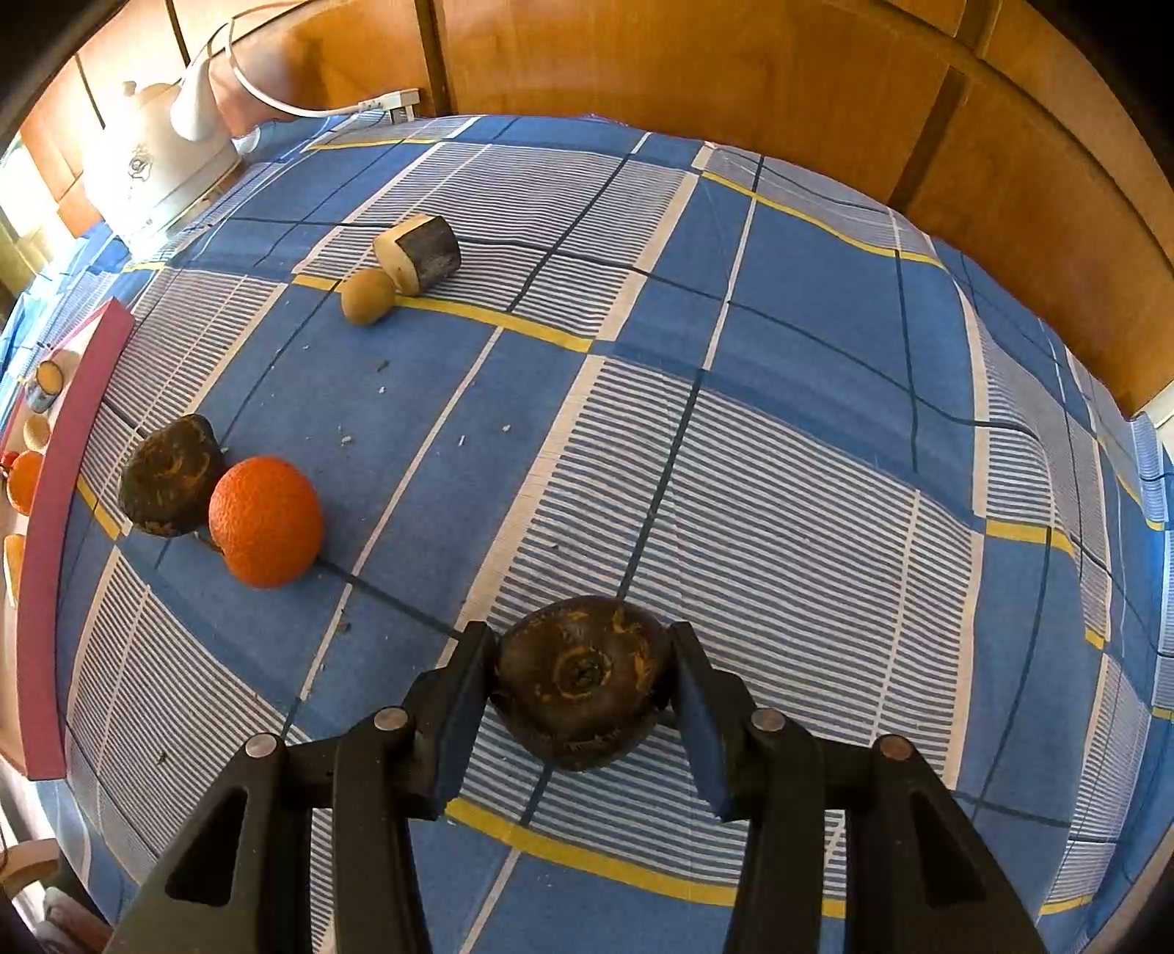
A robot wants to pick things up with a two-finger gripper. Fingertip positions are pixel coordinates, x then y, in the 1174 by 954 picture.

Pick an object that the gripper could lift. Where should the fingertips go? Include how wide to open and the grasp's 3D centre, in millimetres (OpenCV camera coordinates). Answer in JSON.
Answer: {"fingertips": [[250, 620], [327, 453]], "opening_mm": 62, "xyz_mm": [-94, 7, 123]}

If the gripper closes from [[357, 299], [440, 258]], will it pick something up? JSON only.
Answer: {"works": false, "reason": "too_narrow"}

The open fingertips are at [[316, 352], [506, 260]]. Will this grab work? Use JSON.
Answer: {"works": false, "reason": "slips"}

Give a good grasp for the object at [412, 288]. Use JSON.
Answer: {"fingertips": [[310, 324], [489, 239]]}

